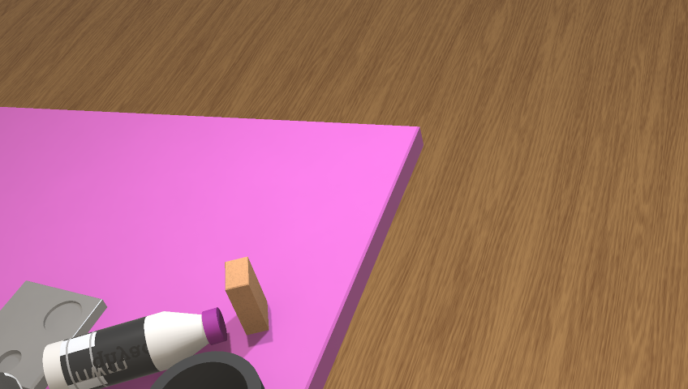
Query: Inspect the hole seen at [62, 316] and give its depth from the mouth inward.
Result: About 0.3 centimetres
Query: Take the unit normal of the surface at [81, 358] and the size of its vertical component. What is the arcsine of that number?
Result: About 58°
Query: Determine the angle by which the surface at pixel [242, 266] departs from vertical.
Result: About 88°
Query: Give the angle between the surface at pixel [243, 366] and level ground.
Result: About 1°
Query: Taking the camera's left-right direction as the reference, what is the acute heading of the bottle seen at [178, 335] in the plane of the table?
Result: About 10°
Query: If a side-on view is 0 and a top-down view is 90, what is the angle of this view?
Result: About 41°
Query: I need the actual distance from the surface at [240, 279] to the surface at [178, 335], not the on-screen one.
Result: About 7.0 centimetres
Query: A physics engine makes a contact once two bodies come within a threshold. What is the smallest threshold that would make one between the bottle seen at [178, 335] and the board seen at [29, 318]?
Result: About 0.9 centimetres
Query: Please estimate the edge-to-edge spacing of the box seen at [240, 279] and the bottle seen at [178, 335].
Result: About 1.5 centimetres
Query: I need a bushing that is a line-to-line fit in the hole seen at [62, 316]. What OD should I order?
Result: About 3.8 centimetres
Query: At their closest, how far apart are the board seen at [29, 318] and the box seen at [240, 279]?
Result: About 14.3 centimetres
